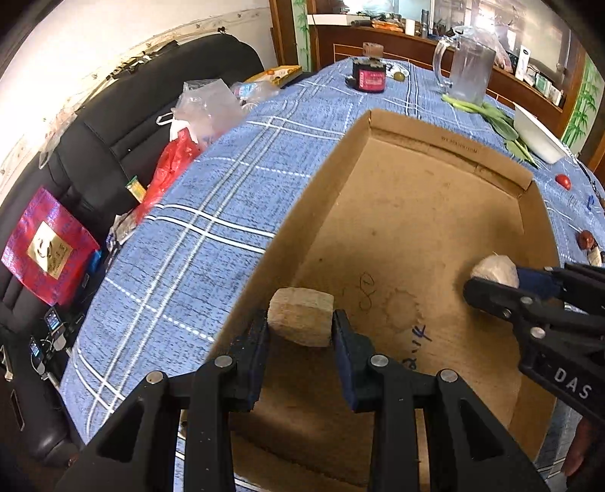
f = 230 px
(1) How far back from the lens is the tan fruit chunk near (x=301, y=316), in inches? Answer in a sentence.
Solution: From the lens, the tan fruit chunk near (x=301, y=316) is about 4.0 inches away.
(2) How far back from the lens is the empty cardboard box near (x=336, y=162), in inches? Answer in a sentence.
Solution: From the lens, the empty cardboard box near (x=336, y=162) is about 6.8 inches away.
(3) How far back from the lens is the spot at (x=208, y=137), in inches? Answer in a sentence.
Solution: From the lens, the spot at (x=208, y=137) is about 23.5 inches away.
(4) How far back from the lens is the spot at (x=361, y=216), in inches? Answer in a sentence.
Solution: From the lens, the spot at (x=361, y=216) is about 6.9 inches away.
